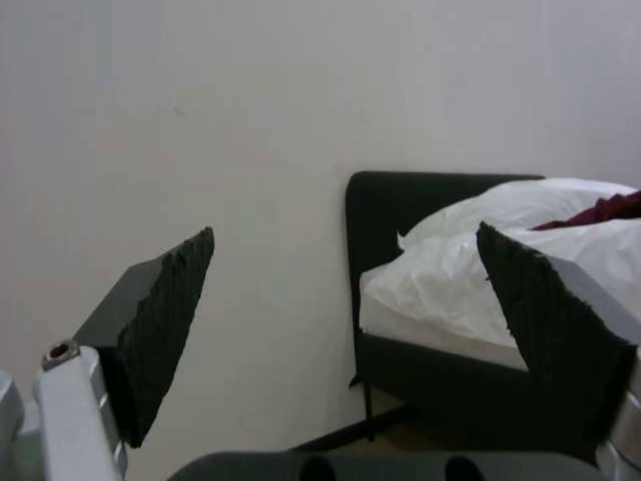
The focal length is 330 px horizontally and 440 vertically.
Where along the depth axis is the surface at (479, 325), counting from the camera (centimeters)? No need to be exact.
77 centimeters.
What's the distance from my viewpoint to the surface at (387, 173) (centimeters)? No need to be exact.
138 centimeters.
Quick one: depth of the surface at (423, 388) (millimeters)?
981 millimeters.
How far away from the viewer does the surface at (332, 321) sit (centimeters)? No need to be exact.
131 centimeters.
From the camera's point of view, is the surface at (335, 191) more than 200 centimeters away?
No.
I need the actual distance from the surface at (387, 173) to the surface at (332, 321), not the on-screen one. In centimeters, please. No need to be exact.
52 centimeters.
